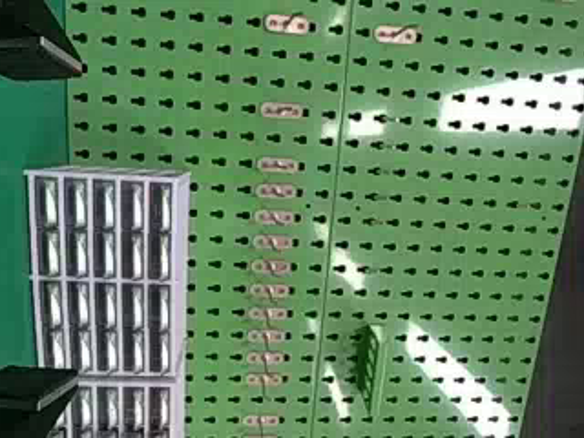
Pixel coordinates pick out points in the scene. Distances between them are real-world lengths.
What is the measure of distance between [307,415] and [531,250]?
0.596 m

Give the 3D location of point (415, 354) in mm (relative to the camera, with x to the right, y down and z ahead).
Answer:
(265, 294, 863)

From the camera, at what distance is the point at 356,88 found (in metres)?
0.762

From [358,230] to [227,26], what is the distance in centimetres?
45.1

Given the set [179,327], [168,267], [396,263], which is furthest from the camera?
[396,263]

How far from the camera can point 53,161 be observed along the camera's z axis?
63.8 centimetres

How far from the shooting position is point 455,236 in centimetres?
82.3

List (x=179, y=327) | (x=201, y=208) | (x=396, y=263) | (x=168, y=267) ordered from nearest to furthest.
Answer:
(x=168, y=267) < (x=179, y=327) < (x=201, y=208) < (x=396, y=263)

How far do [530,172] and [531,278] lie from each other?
0.227 meters

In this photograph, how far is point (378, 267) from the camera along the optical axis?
0.812 metres

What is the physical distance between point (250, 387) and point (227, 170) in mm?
459

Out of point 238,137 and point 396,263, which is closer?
point 238,137

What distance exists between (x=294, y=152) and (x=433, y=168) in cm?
27.6

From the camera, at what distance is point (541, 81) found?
0.786 meters

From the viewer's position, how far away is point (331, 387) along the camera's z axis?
85.2 centimetres

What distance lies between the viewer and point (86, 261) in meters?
0.583

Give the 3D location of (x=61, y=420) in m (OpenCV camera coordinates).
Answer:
(-0.378, 0.330, 0.615)

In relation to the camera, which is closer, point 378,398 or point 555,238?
point 378,398

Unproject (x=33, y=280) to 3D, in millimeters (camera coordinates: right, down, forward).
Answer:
(-397, 94, 579)

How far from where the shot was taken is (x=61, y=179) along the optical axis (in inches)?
21.83

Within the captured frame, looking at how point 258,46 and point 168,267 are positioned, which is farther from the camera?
point 258,46

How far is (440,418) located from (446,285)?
1.050ft

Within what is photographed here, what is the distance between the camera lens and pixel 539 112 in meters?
0.795
